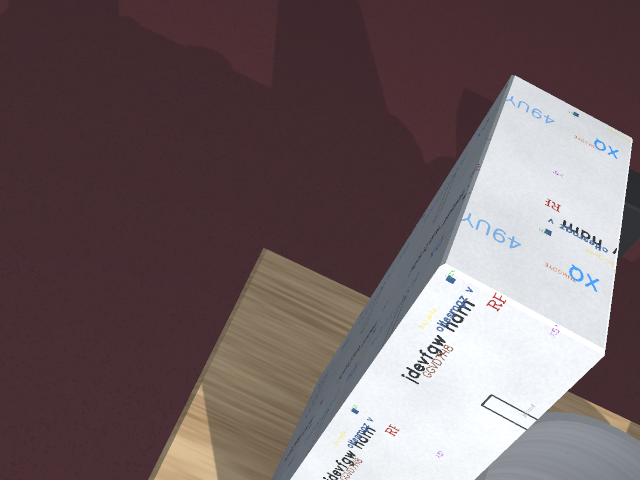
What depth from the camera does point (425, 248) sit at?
217mm

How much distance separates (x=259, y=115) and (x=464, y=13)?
1015 millimetres

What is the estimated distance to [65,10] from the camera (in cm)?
196.8

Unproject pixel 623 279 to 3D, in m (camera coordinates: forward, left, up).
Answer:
(2.023, -0.741, -0.096)

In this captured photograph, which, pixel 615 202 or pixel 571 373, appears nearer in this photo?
pixel 571 373

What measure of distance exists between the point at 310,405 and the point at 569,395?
0.15 m

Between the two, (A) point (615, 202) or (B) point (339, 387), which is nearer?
(A) point (615, 202)

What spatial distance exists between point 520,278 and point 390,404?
0.05 m

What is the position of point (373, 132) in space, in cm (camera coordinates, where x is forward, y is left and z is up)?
(206.8, -13.4, 26.8)

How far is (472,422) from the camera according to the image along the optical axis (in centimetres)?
20.0

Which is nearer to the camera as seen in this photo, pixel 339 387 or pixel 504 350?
pixel 504 350

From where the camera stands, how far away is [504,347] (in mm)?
181

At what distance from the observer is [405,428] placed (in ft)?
0.69

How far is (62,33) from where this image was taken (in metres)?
1.91

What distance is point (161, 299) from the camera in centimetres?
151.4

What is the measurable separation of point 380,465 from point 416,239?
0.07m

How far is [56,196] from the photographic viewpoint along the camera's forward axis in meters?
1.59
